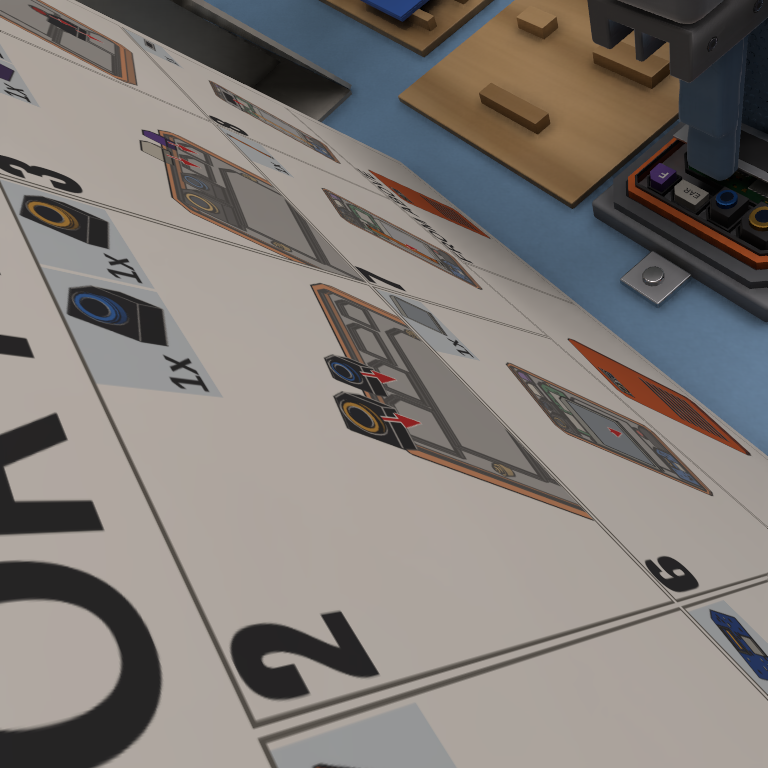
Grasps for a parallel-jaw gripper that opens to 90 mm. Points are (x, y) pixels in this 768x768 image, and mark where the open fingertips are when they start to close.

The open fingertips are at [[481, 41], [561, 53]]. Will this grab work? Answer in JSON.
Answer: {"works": false, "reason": "misses"}

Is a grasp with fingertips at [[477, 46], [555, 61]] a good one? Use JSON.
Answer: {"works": false, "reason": "misses"}

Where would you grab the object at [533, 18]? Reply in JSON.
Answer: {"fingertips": [[517, 43], [558, 6]]}

